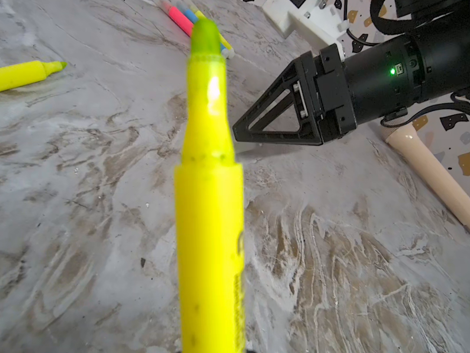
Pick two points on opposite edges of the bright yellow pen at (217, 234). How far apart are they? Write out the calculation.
Physical size: about 1.3 cm
Opposite edges: (176, 235), (242, 234)
Apparent size = sqrt((242 - 176)^2 + (235 - 234)^2) = 66 px
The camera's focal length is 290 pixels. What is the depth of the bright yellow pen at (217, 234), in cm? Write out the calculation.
Distance = focal length * physical size / apparent size = 290 * 1.3 / 66 = 5.7 cm
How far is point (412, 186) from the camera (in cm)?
49.5
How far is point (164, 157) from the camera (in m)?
0.276
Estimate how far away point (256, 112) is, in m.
0.266
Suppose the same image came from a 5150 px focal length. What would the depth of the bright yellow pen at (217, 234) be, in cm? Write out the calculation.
Distance = focal length * physical size / apparent size = 5150 * 1.3 / 66 = 101.4 cm
